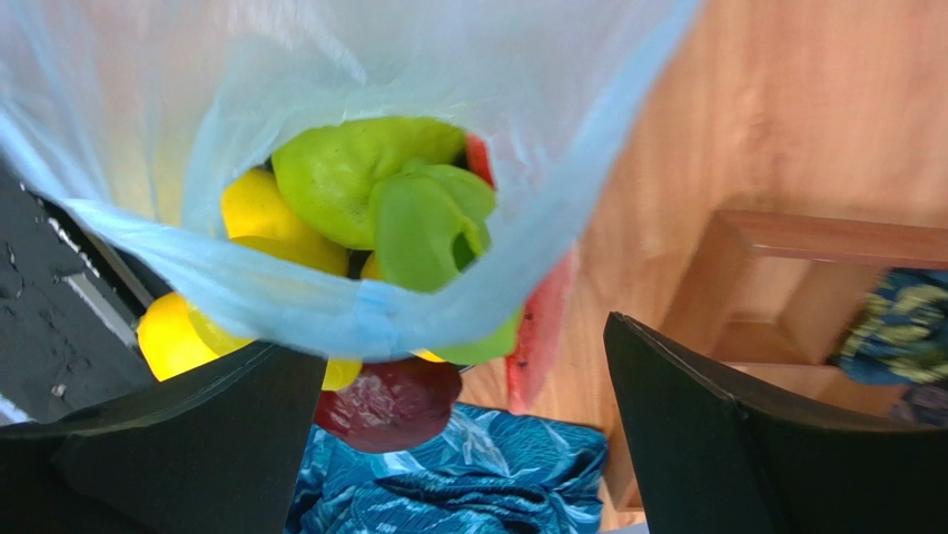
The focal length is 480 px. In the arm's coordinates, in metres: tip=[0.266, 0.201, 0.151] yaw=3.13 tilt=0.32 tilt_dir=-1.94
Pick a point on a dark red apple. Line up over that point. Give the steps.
Dark red apple: at (386, 414)
Going straight down, the gripper lands at: (458, 274)
Error right in the image ≈ -0.038 m
Error up in the image ≈ -0.116 m
Image right, in the arm's axes = (cos(yaw), sin(yaw)) = (cos(3.13), sin(3.13)) = (-1.000, 0.012)
Image up, in the arm's axes = (-sin(yaw), cos(yaw)) = (-0.012, -1.000)
Move = error right × image right + error up × image up = -0.038 × (-1.000, 0.012) + (-0.116) × (-0.012, -1.000) = (0.039, 0.116) m
Goal = tip + move = (0.266, 0.201) + (0.039, 0.116) = (0.305, 0.317) m
Length of the move = √(0.039² + 0.116²) = 0.122 m
Lined up to begin with (within 0.02 m)? 0.122 ≥ 0.02, so no
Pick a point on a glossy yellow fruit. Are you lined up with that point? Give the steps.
Glossy yellow fruit: at (176, 350)
Going straight down, the gripper lands at: (458, 274)
Error right in the image ≈ -0.132 m
Error up in the image ≈ -0.062 m
Image right, in the arm's axes = (cos(yaw), sin(yaw)) = (cos(3.13), sin(3.13)) = (-1.000, 0.012)
Image up, in the arm's axes = (-sin(yaw), cos(yaw)) = (-0.012, -1.000)
Move = error right × image right + error up × image up = -0.132 × (-1.000, 0.012) + (-0.062) × (-0.012, -1.000) = (0.133, 0.060) m
Goal = tip + move = (0.266, 0.201) + (0.133, 0.060) = (0.399, 0.261) m
Length of the move = √(0.133² + 0.060²) = 0.146 m
Lined up (within 0.02 m)? 0.146 ≥ 0.02, so no
